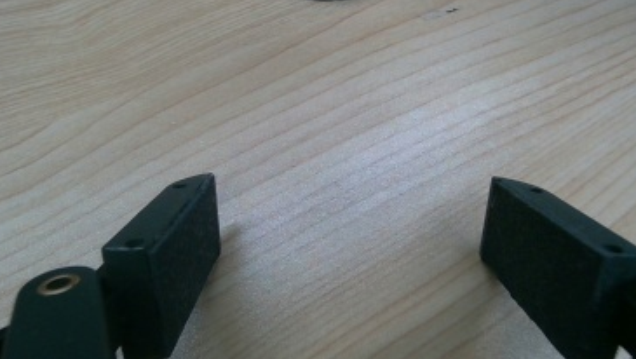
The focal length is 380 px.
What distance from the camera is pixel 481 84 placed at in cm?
13.5

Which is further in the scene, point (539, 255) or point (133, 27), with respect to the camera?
point (133, 27)

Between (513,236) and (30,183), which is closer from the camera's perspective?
(513,236)

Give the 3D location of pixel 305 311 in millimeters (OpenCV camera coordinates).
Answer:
(-3, 34, 97)

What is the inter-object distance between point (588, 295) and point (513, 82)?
0.09 meters

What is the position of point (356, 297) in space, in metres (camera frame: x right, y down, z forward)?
(0.010, 0.031, 0.099)

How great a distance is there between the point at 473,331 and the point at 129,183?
0.10 metres

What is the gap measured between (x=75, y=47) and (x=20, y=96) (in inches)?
1.06

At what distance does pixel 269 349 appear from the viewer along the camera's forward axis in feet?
0.30

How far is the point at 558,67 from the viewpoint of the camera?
139mm

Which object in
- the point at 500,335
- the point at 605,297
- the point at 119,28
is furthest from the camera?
the point at 119,28

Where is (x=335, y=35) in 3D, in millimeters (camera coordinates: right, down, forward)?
(7, -56, 146)

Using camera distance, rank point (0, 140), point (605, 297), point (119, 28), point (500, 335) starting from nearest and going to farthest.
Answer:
1. point (605, 297)
2. point (500, 335)
3. point (0, 140)
4. point (119, 28)

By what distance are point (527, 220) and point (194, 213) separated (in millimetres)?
67

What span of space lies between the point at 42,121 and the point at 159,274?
0.10m

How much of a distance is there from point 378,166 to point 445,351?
54mm

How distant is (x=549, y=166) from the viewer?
118 millimetres

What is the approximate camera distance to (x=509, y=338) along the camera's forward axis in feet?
0.31

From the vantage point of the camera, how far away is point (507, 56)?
142 mm

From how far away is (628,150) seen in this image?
0.399 ft

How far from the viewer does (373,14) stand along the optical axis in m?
0.15

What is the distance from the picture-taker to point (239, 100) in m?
0.13

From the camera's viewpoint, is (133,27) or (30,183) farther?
(133,27)
